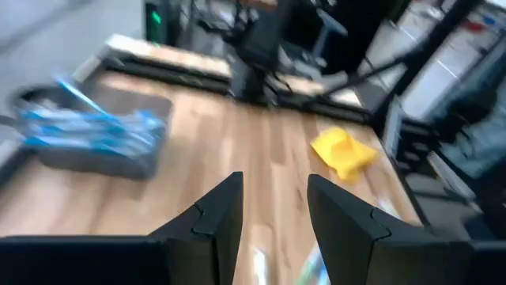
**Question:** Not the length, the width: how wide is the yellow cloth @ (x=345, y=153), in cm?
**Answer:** approximately 11.5 centimeters

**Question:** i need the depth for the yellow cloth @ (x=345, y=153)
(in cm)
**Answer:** approximately 58.1 centimeters

